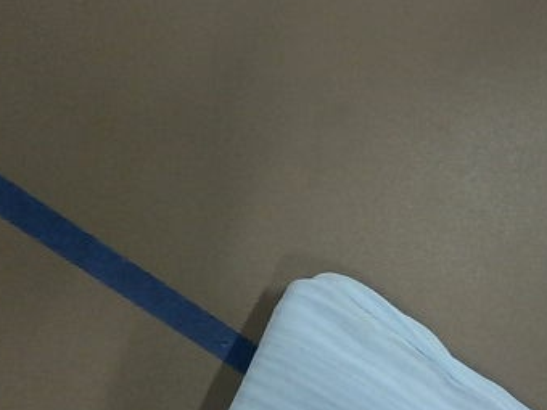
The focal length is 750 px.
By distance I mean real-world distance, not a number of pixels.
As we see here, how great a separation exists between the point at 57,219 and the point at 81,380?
0.05 m

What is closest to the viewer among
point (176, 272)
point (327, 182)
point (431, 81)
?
point (176, 272)

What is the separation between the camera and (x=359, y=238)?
0.26 m

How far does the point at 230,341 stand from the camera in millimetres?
237

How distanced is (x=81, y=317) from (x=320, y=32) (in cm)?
12.8

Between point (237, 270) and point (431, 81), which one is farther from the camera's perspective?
point (431, 81)

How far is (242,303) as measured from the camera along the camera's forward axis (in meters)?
0.24

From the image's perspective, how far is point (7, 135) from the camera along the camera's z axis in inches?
8.95

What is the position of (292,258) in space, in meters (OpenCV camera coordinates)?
(0.006, 0.018, 0.250)

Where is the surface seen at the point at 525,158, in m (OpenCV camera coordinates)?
(0.098, -0.018, 0.286)

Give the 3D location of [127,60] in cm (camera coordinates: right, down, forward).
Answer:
(-4.7, -4.7, 24.3)

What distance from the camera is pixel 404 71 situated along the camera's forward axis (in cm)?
27.6

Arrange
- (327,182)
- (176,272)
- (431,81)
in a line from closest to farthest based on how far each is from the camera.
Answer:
(176,272) → (327,182) → (431,81)

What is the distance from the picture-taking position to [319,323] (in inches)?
9.68

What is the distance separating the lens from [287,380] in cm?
23.9

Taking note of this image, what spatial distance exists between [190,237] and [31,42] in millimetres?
78

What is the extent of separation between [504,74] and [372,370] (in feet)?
0.42

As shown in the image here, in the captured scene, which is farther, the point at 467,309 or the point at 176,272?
the point at 467,309

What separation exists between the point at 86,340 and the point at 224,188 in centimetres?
6.4

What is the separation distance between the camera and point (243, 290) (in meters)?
0.24

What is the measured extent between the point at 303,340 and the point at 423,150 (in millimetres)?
84

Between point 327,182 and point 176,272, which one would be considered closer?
point 176,272

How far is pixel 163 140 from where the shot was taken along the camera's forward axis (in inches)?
9.54
